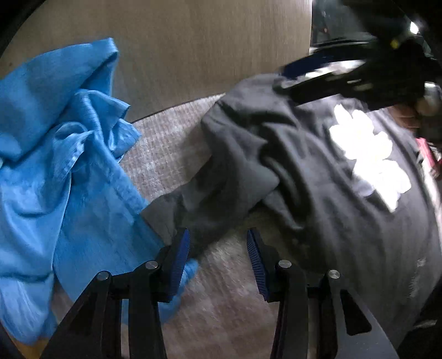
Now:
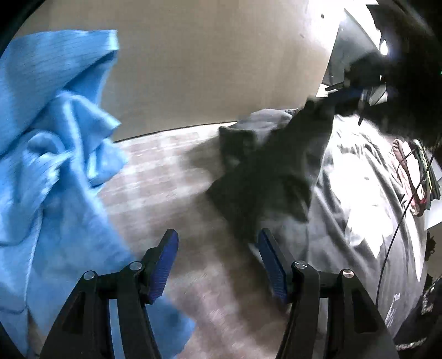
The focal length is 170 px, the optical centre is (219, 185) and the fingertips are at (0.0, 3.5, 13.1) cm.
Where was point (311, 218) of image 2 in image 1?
[313, 165]
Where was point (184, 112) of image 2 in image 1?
[184, 89]
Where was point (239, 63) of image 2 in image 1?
[222, 41]
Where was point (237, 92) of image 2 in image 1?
[226, 66]
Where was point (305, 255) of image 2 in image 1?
[310, 200]
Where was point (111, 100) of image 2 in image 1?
[120, 89]
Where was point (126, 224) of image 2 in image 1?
[143, 181]
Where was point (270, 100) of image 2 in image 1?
[259, 68]
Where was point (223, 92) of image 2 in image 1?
[213, 68]
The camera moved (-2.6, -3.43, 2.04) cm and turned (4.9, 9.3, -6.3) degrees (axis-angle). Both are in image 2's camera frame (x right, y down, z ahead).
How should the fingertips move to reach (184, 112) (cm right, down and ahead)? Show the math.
Match in image 1: (184, 89)
Lens distortion: too large to triangulate
Depth ≈ 18.2 cm
Right of the camera ≈ -4.0 cm
Down from the camera ≈ -8.6 cm
From the fingertips = (right, down, depth) - fingertips = (-4.0, -8.6, 18.2) - (0.0, 3.5, 13.1) = (-4.0, -12.1, 5.1) cm
Would closing now pinch that exact spot? no
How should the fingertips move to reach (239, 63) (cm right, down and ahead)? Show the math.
Match in image 1: (222, 41)
Lens distortion: too large to triangulate
Depth ≈ 15.4 cm
Right of the camera ≈ 2.3 cm
Down from the camera ≈ -13.7 cm
From the fingertips = (right, down, depth) - fingertips = (2.3, -13.7, 15.4) - (0.0, 3.5, 13.1) = (2.3, -17.2, 2.3) cm
Would closing now pinch that exact spot? no
